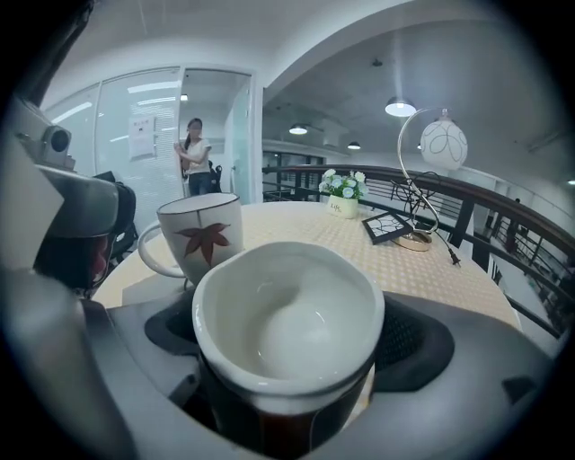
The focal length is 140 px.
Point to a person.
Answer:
[193,157]

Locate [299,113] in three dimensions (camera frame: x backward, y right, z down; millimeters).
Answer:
(-3444, 334, -3482)

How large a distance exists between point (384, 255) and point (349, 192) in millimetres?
234

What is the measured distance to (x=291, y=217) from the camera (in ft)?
1.57

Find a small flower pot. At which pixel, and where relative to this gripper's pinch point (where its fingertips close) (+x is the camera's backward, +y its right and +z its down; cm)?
(343,193), offset (-32.1, 18.9, -16.5)

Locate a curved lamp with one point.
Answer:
(431, 154)

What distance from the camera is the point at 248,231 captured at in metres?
0.37

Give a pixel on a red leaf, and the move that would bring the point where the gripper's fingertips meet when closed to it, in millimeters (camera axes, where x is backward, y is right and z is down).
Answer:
(199, 236), offset (19, -57, -46)

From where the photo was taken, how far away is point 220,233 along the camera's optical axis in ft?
0.32

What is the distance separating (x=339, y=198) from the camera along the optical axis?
47.4 centimetres

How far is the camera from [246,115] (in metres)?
1.44

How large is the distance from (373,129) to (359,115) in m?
0.77

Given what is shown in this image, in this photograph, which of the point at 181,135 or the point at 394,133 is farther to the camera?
the point at 394,133

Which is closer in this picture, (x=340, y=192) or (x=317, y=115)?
(x=340, y=192)

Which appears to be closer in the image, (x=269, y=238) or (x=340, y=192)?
(x=269, y=238)

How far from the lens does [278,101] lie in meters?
2.94

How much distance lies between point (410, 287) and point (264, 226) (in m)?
0.37

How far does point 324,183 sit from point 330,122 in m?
4.50

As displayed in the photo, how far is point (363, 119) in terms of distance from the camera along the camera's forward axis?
312.4 cm

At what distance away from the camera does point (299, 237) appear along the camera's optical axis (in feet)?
1.13

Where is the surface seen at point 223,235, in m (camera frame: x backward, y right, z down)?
(-0.100, -0.051, 0.007)
